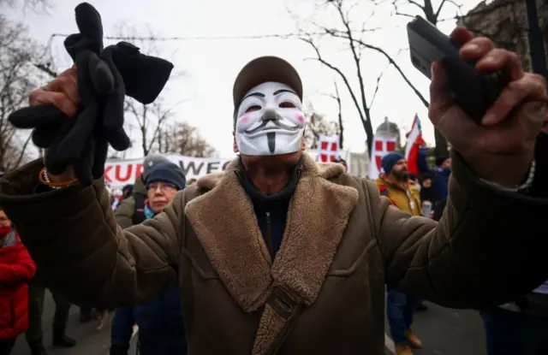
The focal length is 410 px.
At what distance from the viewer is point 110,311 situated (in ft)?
20.5

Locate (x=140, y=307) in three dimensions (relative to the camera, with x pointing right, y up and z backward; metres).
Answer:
(-0.92, -0.90, -2.87)

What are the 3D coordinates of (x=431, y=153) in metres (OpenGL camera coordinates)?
(8.26, 1.26, -21.78)

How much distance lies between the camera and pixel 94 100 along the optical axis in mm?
1095

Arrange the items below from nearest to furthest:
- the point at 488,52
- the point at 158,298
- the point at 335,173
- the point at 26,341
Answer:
the point at 488,52 < the point at 335,173 < the point at 158,298 < the point at 26,341

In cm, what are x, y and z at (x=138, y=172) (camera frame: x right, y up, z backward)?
(-408, 15, -1246)

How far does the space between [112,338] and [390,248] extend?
2.57 meters

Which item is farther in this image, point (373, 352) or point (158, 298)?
point (158, 298)

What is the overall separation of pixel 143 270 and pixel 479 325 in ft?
15.3

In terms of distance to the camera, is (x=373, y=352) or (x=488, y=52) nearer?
(x=488, y=52)

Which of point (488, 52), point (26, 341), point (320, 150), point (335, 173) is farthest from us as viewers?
point (320, 150)

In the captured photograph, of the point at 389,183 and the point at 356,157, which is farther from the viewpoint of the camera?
the point at 356,157

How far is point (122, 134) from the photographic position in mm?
1136

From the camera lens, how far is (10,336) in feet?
11.2

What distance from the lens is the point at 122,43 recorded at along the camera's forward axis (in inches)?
47.8

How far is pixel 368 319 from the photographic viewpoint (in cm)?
149

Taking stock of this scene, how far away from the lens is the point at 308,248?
155 centimetres

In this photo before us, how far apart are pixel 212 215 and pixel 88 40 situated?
803 millimetres

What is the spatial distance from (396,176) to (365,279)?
3.75 m

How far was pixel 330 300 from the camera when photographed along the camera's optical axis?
148 centimetres

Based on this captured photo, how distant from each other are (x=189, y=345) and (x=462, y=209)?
1.10 m

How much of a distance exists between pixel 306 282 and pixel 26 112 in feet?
3.35

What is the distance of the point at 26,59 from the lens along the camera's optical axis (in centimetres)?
1142
